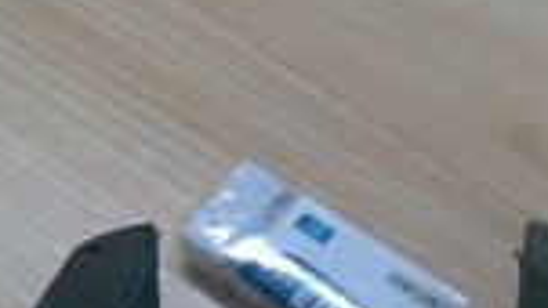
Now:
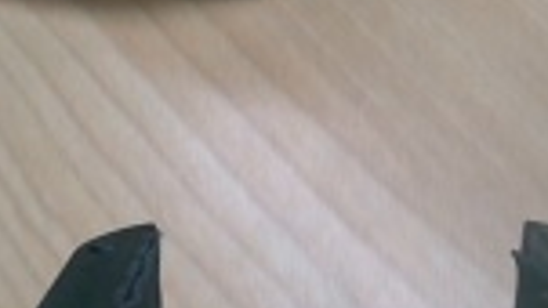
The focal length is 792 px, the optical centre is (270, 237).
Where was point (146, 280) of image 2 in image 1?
on the gripper
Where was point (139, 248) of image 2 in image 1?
on the gripper
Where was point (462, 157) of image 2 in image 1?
out of view
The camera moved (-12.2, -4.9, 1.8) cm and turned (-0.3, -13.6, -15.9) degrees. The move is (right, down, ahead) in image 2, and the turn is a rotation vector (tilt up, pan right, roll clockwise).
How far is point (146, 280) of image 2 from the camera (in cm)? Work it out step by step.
Match in image 1: it moves with the camera, so can't triangulate
Estimated depth ≈ 9.1 cm
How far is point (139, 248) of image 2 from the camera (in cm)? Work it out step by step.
Match in image 1: it moves with the camera, so can't triangulate
Estimated depth ≈ 9.5 cm
